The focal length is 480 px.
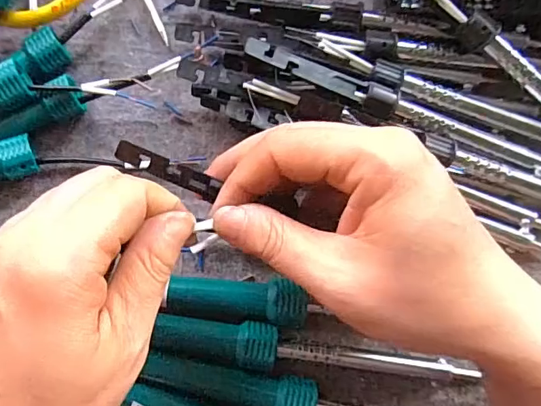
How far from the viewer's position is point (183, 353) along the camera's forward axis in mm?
263

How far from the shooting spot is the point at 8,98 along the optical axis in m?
0.256

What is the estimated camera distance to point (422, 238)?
7.04 inches

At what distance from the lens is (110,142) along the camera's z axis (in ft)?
0.941

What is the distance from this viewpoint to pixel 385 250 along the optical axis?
0.599 ft

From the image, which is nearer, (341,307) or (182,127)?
(341,307)

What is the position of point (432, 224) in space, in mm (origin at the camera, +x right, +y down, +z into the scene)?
(57, 7, 179)

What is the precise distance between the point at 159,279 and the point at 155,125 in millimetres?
133

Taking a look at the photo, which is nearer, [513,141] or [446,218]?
[446,218]

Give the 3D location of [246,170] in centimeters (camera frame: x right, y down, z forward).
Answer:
(-1.0, -1.3, 19.7)

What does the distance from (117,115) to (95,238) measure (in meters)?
0.148

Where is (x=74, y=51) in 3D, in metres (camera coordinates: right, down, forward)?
(-0.126, -0.097, 0.292)

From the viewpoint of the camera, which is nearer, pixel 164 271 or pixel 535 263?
pixel 164 271

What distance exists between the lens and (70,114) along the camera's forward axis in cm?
27.4

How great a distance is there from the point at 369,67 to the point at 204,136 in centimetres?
10.2

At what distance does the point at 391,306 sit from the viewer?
184 millimetres

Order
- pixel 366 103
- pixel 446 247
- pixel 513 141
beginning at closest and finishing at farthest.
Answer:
pixel 446 247, pixel 366 103, pixel 513 141

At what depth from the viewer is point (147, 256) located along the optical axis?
18.3 cm

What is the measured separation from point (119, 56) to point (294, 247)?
0.181 meters

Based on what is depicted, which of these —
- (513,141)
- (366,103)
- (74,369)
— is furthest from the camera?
(513,141)

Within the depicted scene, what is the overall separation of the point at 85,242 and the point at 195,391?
140 mm

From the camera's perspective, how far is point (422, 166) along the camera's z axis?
0.182 meters

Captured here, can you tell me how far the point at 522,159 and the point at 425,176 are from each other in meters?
0.131
